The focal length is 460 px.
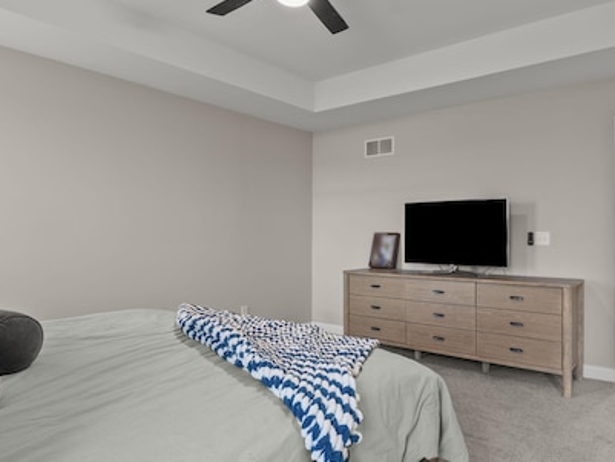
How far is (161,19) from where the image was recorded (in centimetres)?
345

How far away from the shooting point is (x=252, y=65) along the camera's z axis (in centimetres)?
403

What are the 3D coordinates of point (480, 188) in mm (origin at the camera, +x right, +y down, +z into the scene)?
(1609, -397, 4018)

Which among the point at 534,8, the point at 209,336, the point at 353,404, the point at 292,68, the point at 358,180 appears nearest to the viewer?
the point at 353,404

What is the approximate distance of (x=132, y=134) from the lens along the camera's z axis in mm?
3963

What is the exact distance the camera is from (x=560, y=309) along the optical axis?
3.05 m

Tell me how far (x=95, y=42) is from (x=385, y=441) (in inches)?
120

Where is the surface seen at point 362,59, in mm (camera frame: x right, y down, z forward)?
(498, -1488, 3941)

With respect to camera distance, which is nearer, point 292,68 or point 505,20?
point 505,20

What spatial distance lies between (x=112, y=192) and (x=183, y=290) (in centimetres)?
101

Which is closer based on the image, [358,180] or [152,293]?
[152,293]

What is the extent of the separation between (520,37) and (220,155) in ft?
9.29

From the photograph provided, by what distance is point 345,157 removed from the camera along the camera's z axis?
513 centimetres

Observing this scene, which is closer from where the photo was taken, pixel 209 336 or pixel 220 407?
pixel 220 407

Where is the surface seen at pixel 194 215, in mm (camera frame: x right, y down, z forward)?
(-994, -136, 4344)

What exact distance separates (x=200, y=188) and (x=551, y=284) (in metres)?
3.12

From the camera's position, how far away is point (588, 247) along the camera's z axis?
337 cm

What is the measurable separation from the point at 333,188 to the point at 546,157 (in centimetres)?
236

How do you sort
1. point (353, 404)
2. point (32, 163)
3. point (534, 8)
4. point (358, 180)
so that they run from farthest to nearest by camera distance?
1. point (358, 180)
2. point (32, 163)
3. point (534, 8)
4. point (353, 404)

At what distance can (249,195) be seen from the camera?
4.78 meters

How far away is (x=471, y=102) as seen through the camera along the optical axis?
13.4 ft

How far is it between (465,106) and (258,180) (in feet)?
7.24

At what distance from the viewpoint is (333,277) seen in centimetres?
521
